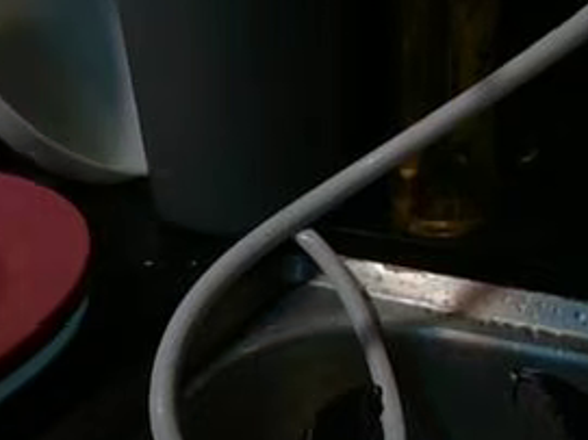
Operator: Along the viewing direction, how far away is the point at (27, 324)? Use inches. No need to be exact. Digits only.
Robot: 13
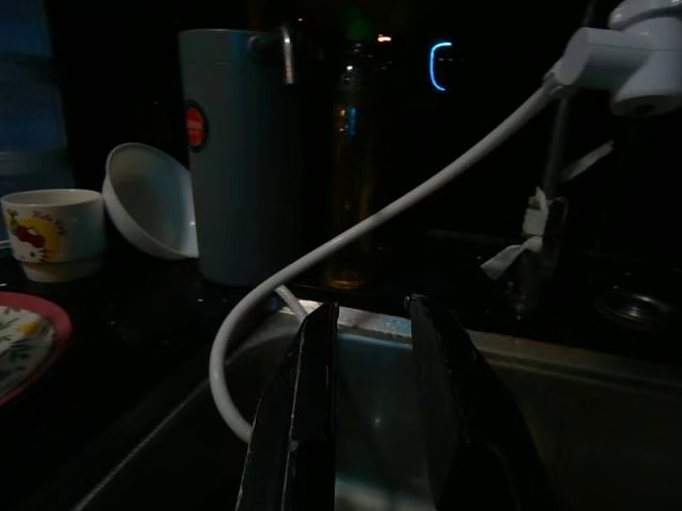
Operator: Along the viewing direction, how far away is the point at (553, 209)? Use inches. No need to be exact. Digits only.
Robot: 15
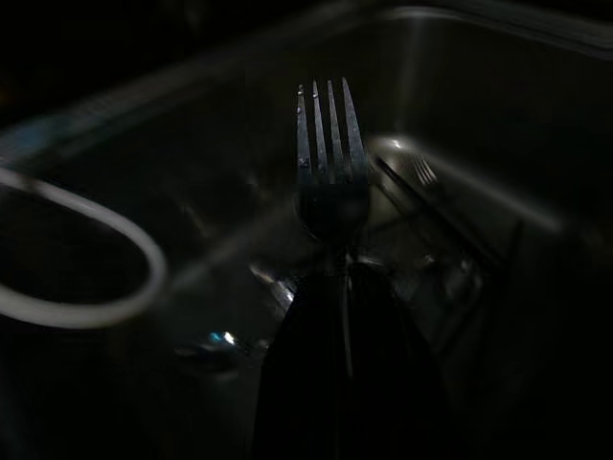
Operator: Along the viewing direction, how far away is the point at (232, 171)? Use inches. No need to be exact. Digits only.
Robot: 16
